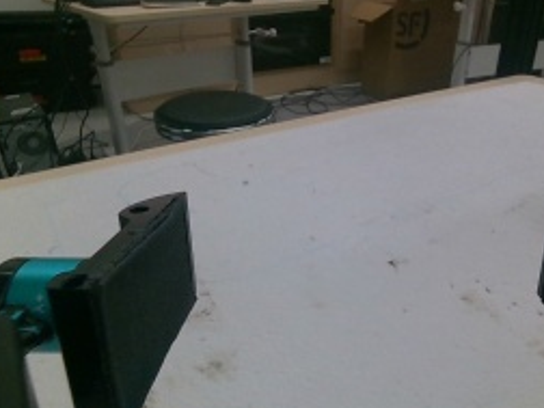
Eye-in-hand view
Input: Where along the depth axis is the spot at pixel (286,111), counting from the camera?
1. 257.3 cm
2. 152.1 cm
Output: 1. 257.3 cm
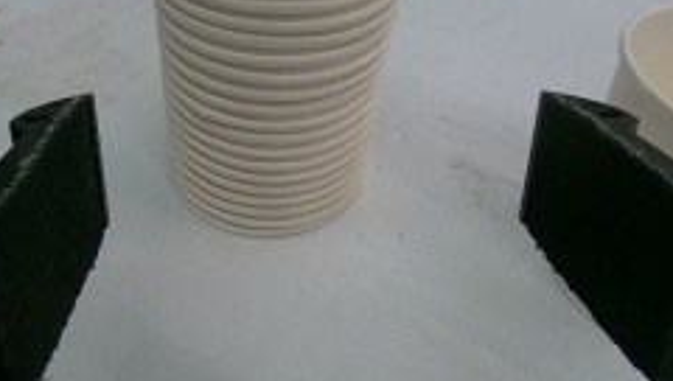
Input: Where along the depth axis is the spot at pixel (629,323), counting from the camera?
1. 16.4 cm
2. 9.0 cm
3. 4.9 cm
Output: 2. 9.0 cm
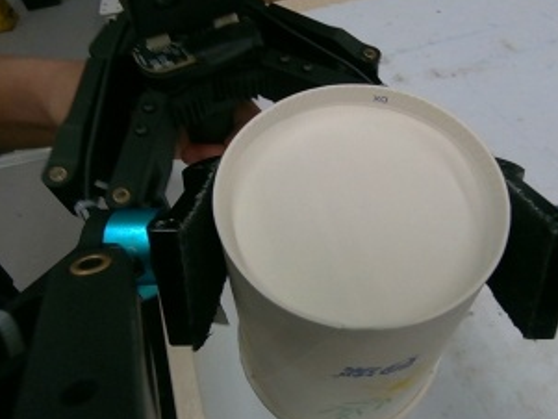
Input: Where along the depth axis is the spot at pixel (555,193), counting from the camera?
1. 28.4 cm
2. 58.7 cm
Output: 1. 28.4 cm
